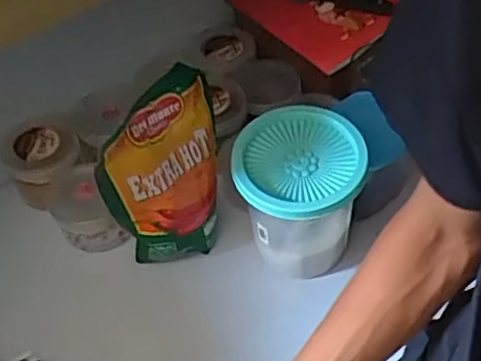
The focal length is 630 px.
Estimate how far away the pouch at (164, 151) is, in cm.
63.9
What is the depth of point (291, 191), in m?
0.618
